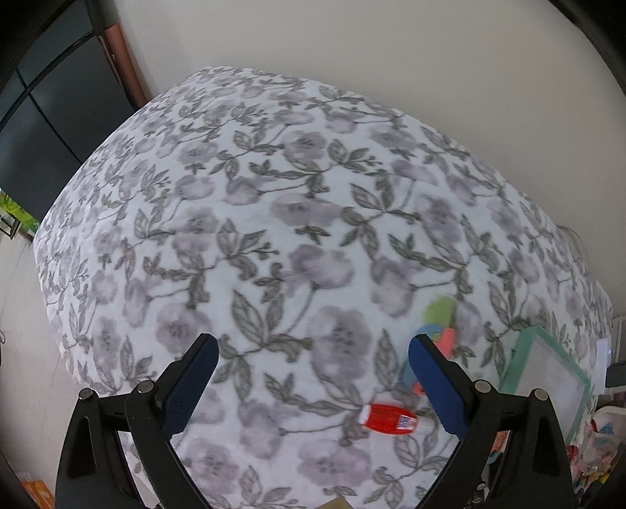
Which one is more in the foreground, the spot at pixel (178,240) or the red tube at (387,419)?
the red tube at (387,419)
Is the spot at pixel (325,365) nearer the camera than the flowered bedspread at (274,196) is?
yes
0.48 metres: is the spot at pixel (316,366) farther than that from the camera?
no
Estimate the distance from the camera to the spot at pixel (436,218).
approximately 0.264 metres
Calculate the distance from the spot at pixel (272,397) to the red tube at (387,419).
approximately 0.108 metres
What distance separates the flowered bedspread at (274,196) from the spot at pixel (316,366)?
approximately 0.195 metres
